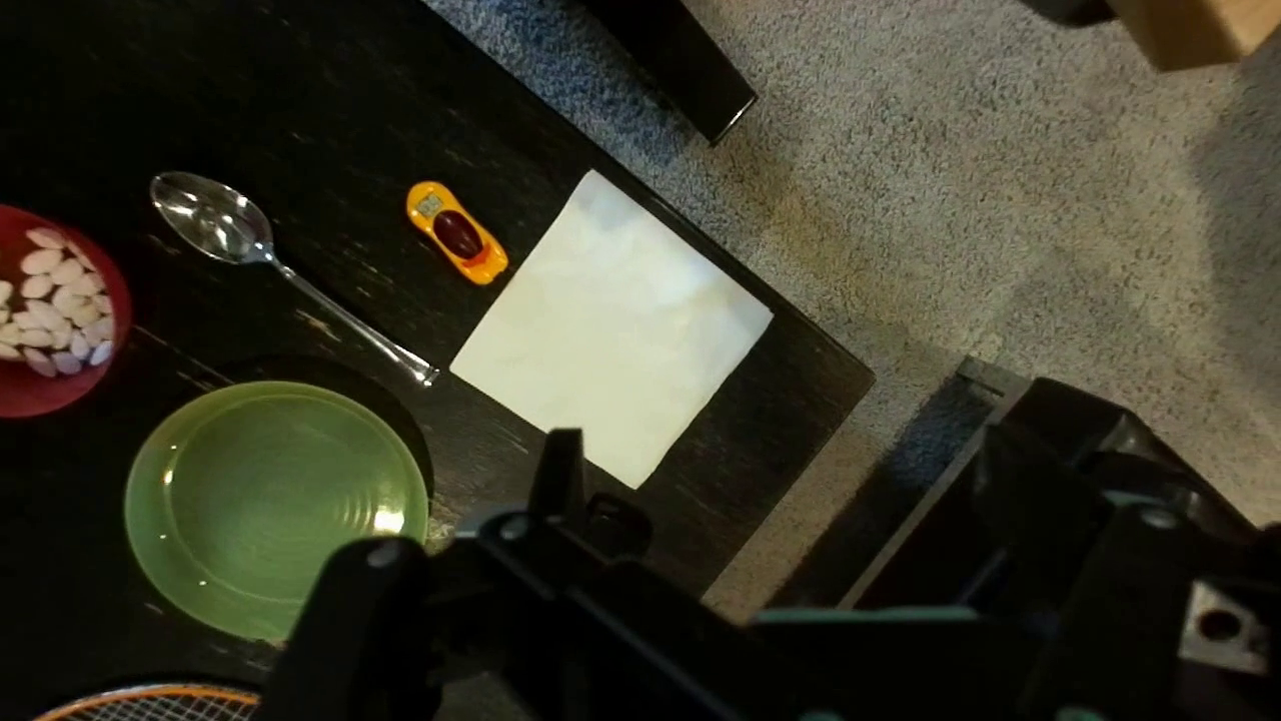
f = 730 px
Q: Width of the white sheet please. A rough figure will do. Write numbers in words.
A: Sixteen centimetres.
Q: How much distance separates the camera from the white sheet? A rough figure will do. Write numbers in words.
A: Fifty-one centimetres.
